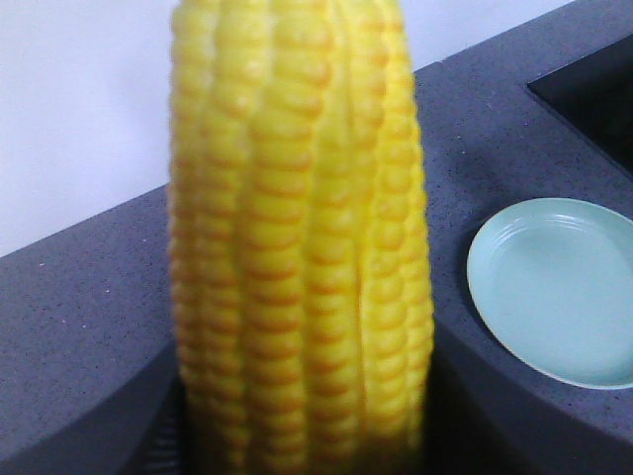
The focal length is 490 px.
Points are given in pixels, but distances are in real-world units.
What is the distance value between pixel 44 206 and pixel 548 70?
0.654m

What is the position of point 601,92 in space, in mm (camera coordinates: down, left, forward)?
(-157, -376, 617)

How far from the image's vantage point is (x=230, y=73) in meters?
0.073

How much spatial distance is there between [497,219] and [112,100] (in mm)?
412

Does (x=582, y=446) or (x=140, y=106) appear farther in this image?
(x=140, y=106)

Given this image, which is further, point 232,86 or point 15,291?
point 15,291

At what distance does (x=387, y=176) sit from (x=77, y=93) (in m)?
0.471

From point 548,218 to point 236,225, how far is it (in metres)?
0.508

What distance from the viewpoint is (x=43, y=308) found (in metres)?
0.516

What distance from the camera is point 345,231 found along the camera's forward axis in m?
0.077

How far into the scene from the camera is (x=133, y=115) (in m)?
0.518

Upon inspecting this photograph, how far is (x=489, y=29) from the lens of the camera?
0.681m

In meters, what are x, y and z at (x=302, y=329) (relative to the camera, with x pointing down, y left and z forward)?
(0.018, 0.000, 0.078)

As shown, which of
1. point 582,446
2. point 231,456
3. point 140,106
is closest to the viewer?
point 582,446

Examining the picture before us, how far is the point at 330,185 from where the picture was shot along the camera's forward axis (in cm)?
7.6

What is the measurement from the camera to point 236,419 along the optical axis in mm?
84

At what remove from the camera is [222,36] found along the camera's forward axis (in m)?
0.073
